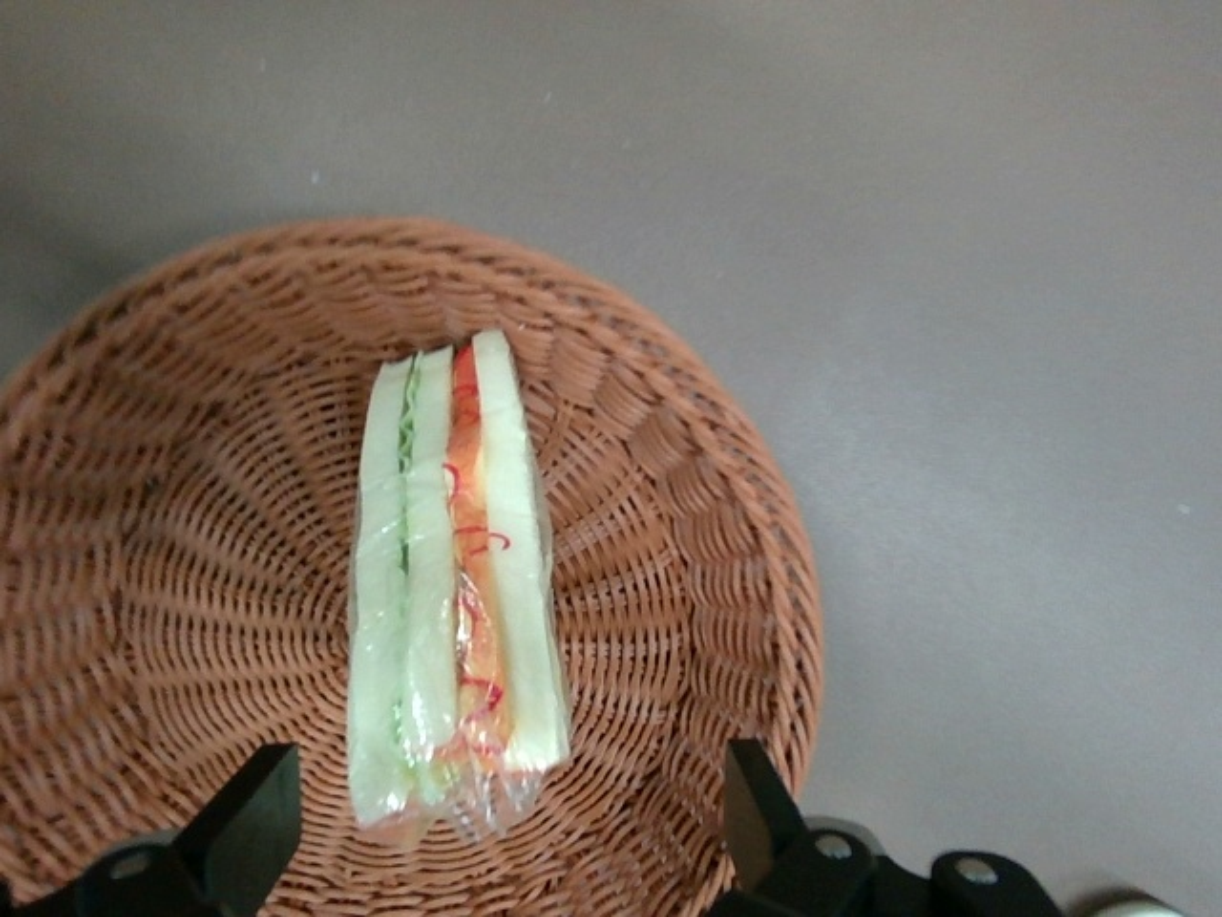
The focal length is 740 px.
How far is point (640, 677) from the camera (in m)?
0.283
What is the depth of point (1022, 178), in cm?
29.1
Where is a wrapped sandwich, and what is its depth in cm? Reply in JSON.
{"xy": [453, 595], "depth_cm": 21.4}
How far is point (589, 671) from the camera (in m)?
0.281
